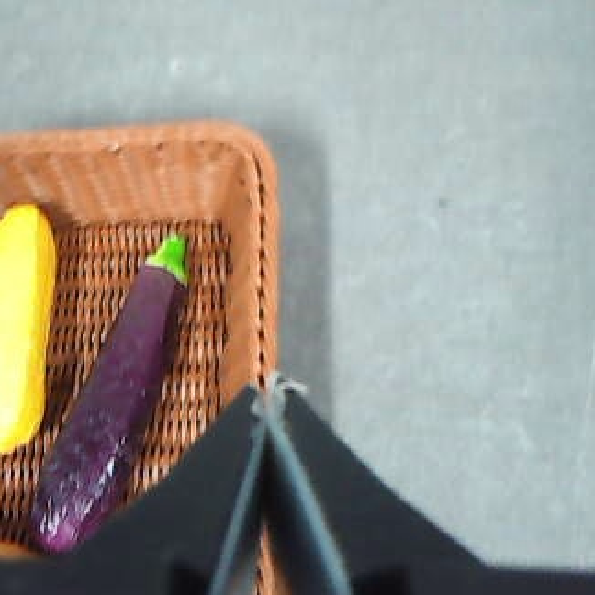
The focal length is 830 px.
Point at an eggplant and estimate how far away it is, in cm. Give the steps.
Position in the image: (111, 401)
Edge pixels: (77, 398), (145, 423)
Size in the image = √((145 - 77)² + (423 - 398)²) = 72 px
Physical size ≈ 3.4 cm
Depth = focal length · physical size / size in the image = 830 · 3.4 / 72 = 39.2 cm
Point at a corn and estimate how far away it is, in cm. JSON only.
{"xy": [6, 331], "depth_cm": 41.2}
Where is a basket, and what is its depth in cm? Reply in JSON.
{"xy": [258, 199], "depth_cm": 41.0}
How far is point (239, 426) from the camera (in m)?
0.11
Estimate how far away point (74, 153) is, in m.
0.43
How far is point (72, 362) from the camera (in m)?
0.44
